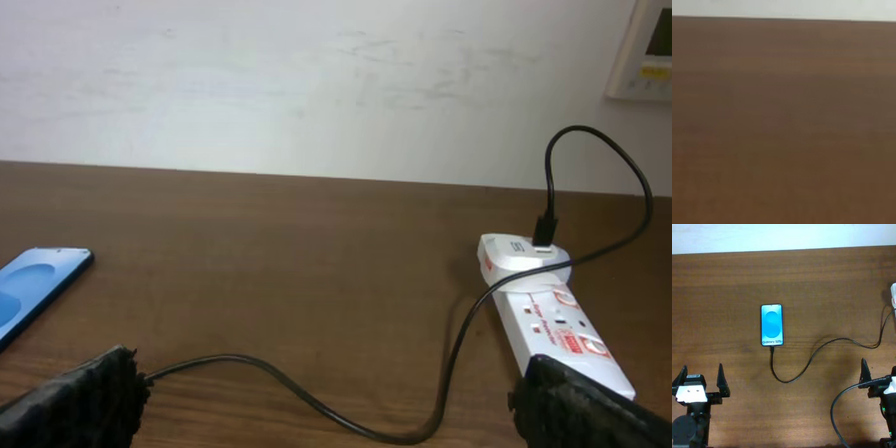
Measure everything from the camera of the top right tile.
Operator: How far does the surface at [781, 139] lie from the point of view of this shot?
Robot: About 15.9 inches
Operator: How far would I have to move to get from the surface at [678, 192] to the surface at [781, 139] in a straight line?
Robot: About 4.1 inches
Operator: Check whether the distance from the camera to the surface at [681, 88] exceeds 30 inches.
Robot: No
Operator: what is distance of the surface at [893, 135] to the camera
Robot: About 16.4 inches
Operator: What's the distance to the surface at [672, 114] from the camera position?
Robot: About 16.7 inches
Operator: Work out how far the surface at [774, 160] is from the camera's viewpoint.
Robot: About 15.0 inches
Operator: What's the z-distance of the surface at [752, 122] from the camera?
Robot: About 16.6 inches
Operator: depth from camera for the surface at [678, 192]
Robot: About 13.5 inches
